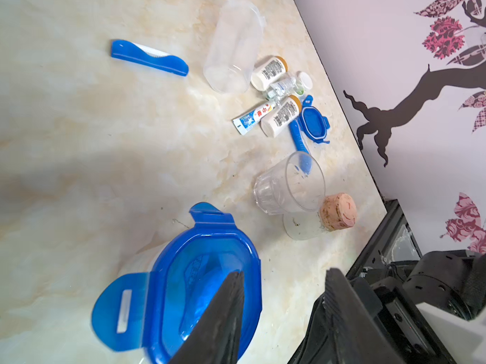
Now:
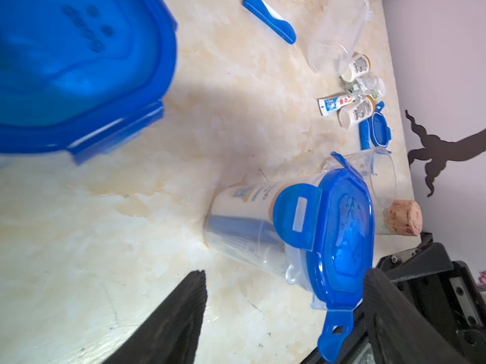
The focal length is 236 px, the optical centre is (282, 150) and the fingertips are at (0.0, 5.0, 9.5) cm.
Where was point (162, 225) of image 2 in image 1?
[54, 330]
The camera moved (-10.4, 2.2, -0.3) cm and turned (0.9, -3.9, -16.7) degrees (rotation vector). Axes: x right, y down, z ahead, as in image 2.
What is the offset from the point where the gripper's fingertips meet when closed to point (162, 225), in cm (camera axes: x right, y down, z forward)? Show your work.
Same point in image 1: (54, 330)
Lens distortion: small
Without the rotation = (54, 330) rotated by (-0.9, 3.9, 16.7) degrees = (42, 257)
Shift in x = 42 − 162 = -120 px
Pixels from centre = 42 − 282 = -240 px
Depth = (focal length × move right − pixels from centre × move ahead) ÷ shift = (236 × (-10.4) − (-240) × (-0.3)) ÷ (-120) = (-2454.4 − 72) ÷ (-120) = -2526.4 ÷ (-120) = 21.1 cm
Right of the camera ≈ -10.8 cm
Down from the camera ≈ 6.3 cm
From the fingertips = (right, down, depth) − fingertips = (-10.8, 6.3, 21.1) − (0.0, 5.0, 9.5) = (-10.8, 1.3, 11.6) cm
Would the fingertips close on that exact spot? no
